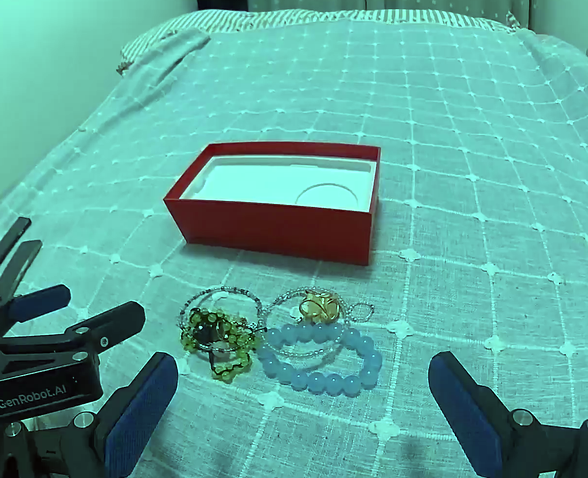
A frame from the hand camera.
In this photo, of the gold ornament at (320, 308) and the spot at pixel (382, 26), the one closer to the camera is the gold ornament at (320, 308).
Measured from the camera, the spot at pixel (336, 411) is 15.5 cm away.
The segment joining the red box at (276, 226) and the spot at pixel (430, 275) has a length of 12.6 cm.
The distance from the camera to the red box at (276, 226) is 23.3 cm.
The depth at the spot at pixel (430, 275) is 21.5 cm.
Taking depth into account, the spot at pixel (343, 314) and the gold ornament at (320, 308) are 1.7 cm apart.
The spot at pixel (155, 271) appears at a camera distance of 25.9 cm.
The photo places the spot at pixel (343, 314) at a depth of 20.5 cm.
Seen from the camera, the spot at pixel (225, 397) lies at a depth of 17.0 cm.
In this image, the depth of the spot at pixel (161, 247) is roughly 28.3 cm.
